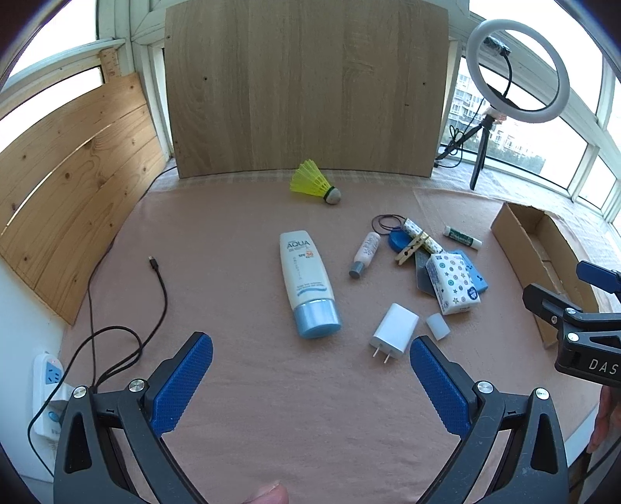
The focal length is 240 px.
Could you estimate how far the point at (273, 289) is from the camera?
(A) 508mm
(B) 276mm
(B)
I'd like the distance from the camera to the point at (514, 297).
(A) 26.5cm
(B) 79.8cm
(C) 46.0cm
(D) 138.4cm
(A)
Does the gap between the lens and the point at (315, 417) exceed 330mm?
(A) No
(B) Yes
(A)
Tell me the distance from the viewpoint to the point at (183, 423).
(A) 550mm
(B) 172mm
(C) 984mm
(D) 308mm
(B)
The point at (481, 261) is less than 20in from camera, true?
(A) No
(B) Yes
(B)
